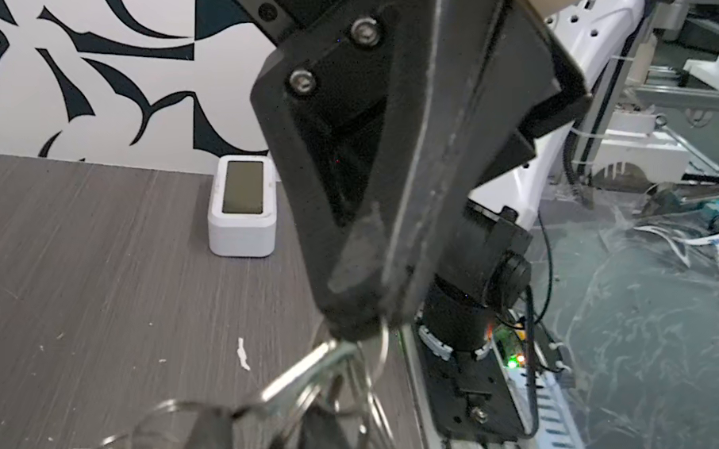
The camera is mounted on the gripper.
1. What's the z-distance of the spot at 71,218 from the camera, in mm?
582 mm.
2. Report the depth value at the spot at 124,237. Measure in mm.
579 mm.
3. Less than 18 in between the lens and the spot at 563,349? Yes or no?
No.
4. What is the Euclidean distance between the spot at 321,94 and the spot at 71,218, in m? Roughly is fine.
0.55 m.
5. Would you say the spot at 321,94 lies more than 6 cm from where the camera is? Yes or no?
Yes.
